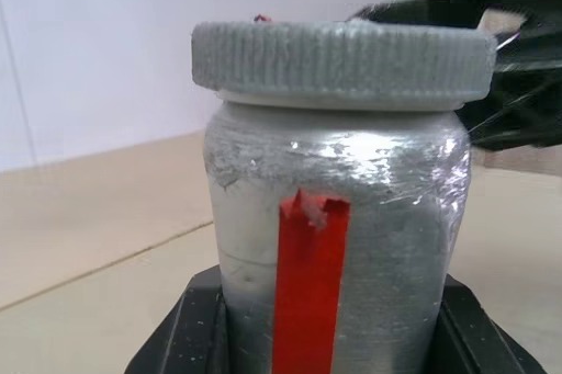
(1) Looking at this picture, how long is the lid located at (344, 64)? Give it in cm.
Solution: Approx. 4 cm
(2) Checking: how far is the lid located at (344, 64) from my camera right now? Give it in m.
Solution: Approx. 0.05 m
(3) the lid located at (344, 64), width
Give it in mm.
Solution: Approx. 11 mm
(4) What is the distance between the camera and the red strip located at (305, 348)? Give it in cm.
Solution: Approx. 6 cm
